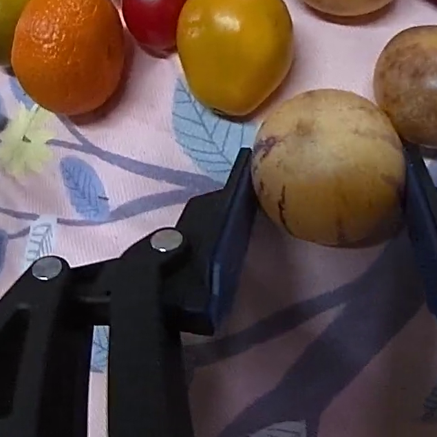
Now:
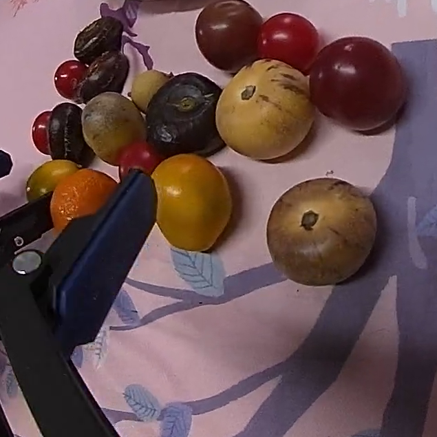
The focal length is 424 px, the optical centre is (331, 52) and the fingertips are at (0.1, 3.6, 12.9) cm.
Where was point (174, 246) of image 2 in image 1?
[191, 104]
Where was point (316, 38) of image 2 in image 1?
out of view
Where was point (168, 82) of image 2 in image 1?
out of view
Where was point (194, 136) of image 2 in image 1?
out of view
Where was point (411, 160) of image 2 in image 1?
out of view
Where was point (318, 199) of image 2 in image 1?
out of view
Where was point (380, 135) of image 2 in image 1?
out of view
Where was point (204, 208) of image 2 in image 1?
[274, 46]
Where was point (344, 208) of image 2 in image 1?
out of view
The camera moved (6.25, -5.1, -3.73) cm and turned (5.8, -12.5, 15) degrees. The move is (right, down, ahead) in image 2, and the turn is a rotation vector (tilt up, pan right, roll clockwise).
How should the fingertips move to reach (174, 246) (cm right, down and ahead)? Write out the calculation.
In image 1: (191, 104)
Lens distortion: too large to triangulate
Depth ≈ 16.4 cm
Right of the camera ≈ -6.9 cm
Down from the camera ≈ 8.6 cm
From the fingertips = (right, down, depth) - fingertips = (-6.9, 8.6, 16.4) - (0.1, 3.6, 12.9) = (-7.0, 5.0, 3.5) cm
Between the fingers? no
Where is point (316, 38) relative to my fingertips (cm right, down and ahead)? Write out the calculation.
In image 1: out of view, so can't triangulate
Depth ≈ 20.9 cm
Right of the camera = (x - centre x) · depth / focal length = (316 - 331) · 20.9 / 424 = -0.7 cm
Down from the camera = (y - centre y) · depth / focal length = (38 - 52) · 20.9 / 424 = -0.7 cm
From the fingertips = (right, down, depth) - fingertips = (-0.7, -0.7, 20.9) - (0.1, 3.6, 12.9) = (-0.8, -4.3, 8.0) cm
Between the fingers? no
